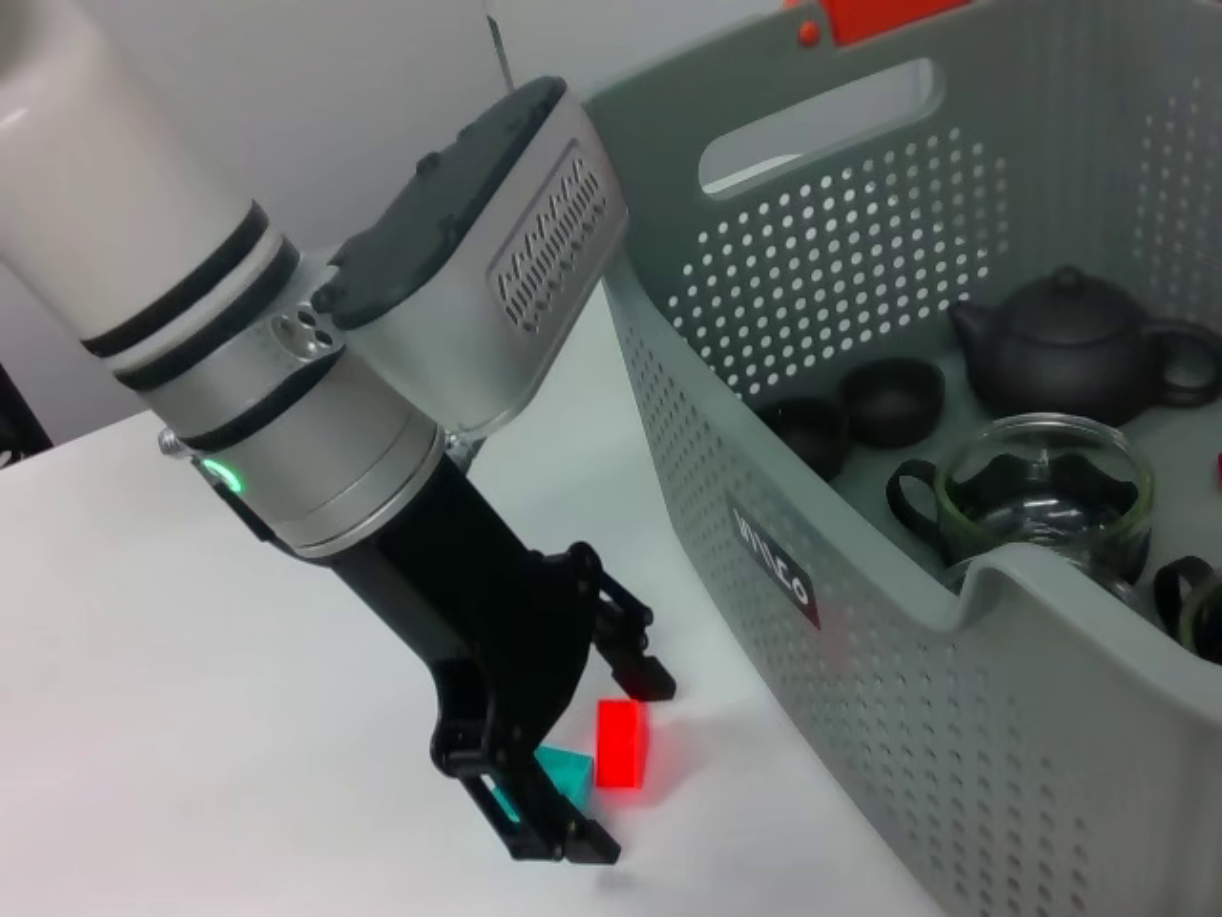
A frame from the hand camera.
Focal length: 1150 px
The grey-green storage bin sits thirty-one centimetres from the camera.
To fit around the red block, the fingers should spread two centimetres.
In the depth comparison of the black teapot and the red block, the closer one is the red block.
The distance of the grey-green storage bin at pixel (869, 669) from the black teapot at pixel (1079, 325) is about twenty-five centimetres.
